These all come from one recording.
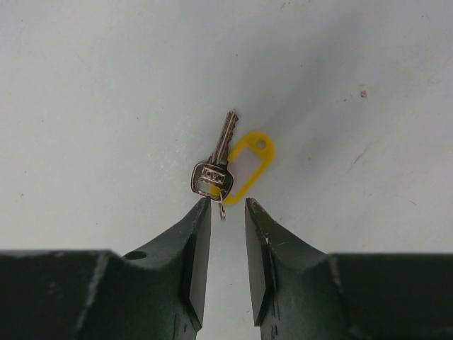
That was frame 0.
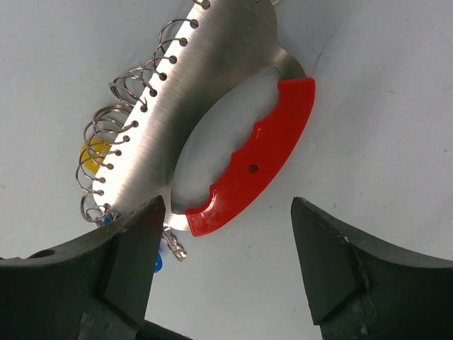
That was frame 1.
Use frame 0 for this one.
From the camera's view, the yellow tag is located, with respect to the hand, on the right.
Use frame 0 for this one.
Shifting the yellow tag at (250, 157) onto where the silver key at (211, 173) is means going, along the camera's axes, 23 mm to the left, 9 mm down and 2 mm back.
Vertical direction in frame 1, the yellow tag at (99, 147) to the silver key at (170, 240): down.
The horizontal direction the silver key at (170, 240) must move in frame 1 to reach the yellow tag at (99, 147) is left.
